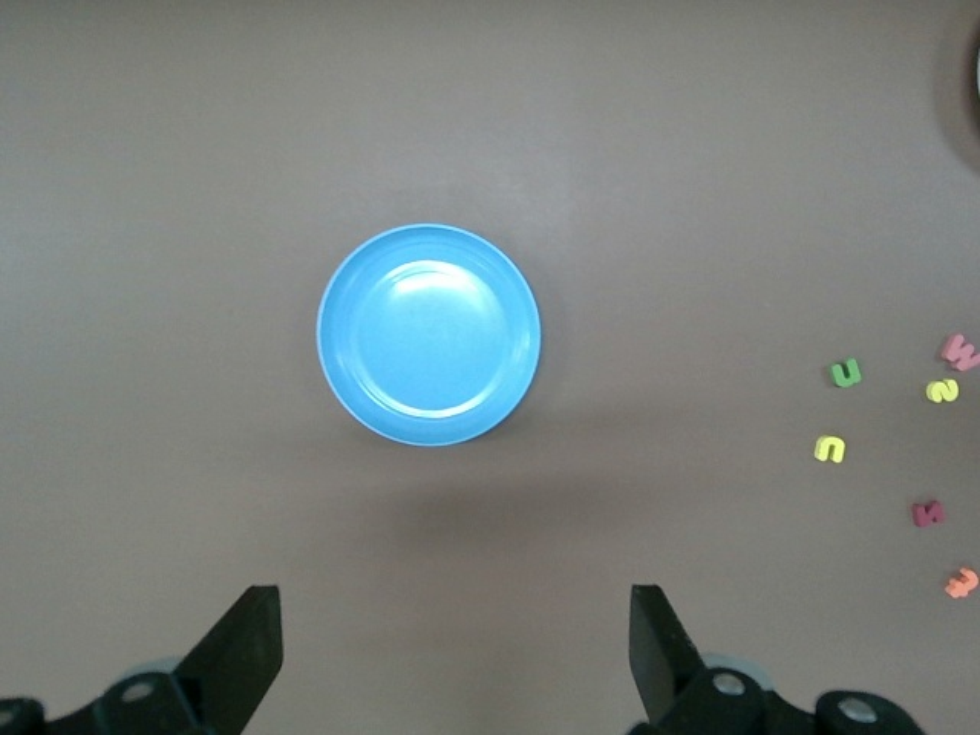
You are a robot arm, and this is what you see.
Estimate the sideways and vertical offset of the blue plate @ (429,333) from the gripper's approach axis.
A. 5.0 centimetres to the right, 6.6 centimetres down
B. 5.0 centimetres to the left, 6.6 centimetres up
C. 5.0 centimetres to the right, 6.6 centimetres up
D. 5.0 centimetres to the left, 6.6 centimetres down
B.
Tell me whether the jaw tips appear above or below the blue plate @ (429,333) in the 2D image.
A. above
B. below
B.
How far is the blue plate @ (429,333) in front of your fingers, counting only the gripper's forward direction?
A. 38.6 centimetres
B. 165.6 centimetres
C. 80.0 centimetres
A.
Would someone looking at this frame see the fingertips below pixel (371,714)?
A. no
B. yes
A.
